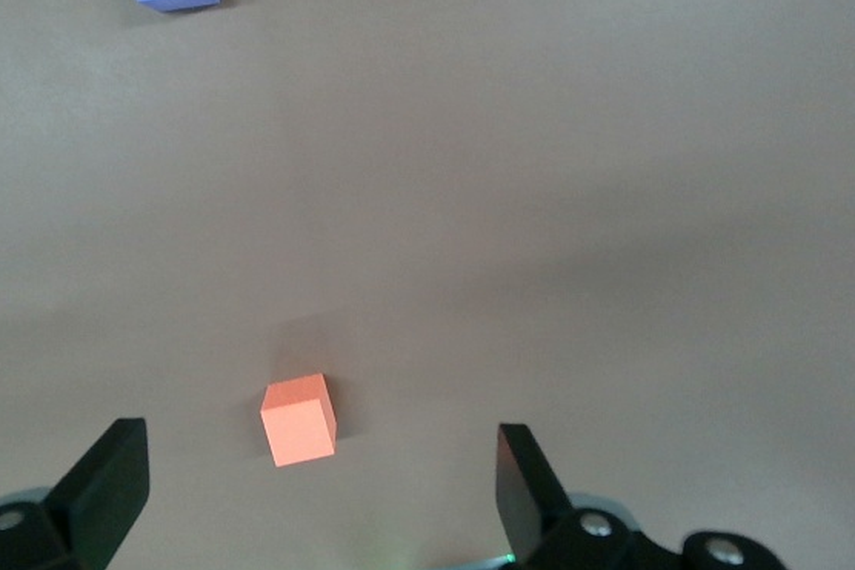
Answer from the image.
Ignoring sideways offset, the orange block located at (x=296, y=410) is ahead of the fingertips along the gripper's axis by 0.408 metres.
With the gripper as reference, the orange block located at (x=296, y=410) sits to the left.
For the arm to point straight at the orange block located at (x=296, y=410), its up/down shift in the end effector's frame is 0.181 metres down.
